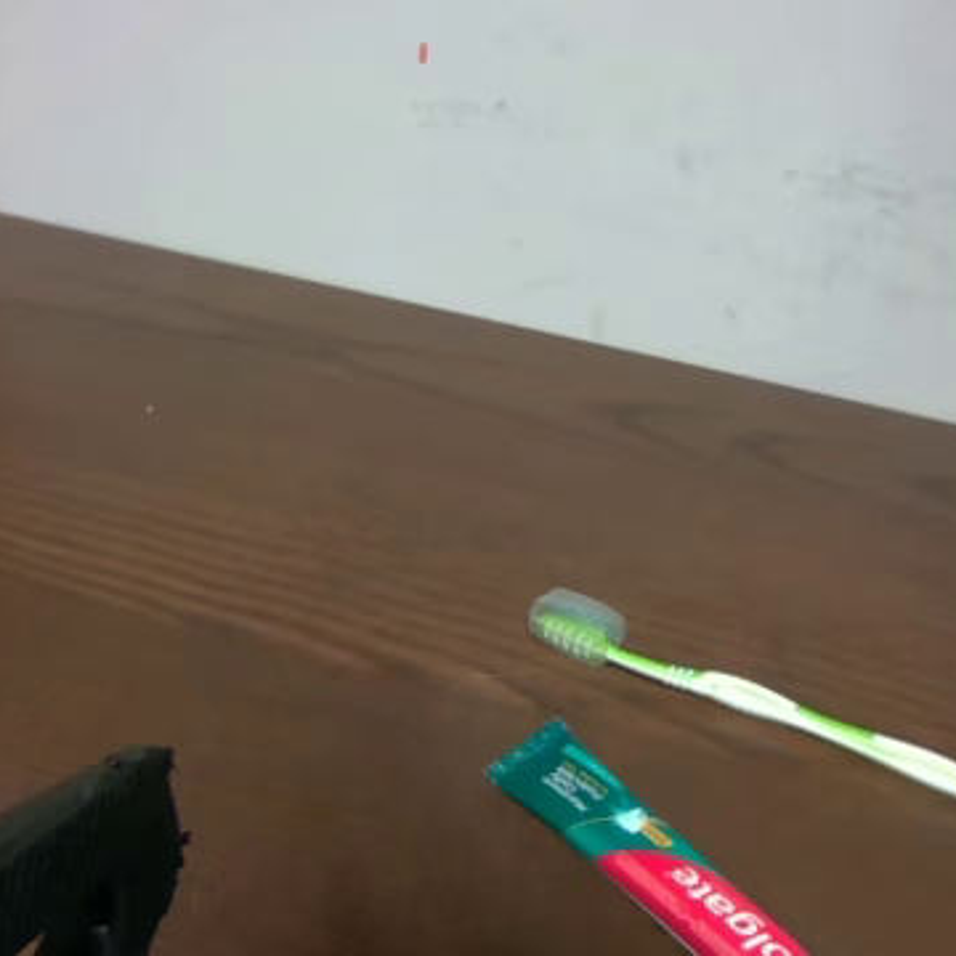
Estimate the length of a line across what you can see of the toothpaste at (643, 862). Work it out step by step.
True span ≈ 2.2 cm
Opposite edges: (621, 886), (672, 832)
Span in pixels = √((672 − 621)² + (886 − 832)²) = 74 px
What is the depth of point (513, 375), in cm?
56.1
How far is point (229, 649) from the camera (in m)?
0.325
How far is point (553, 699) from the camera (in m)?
0.331
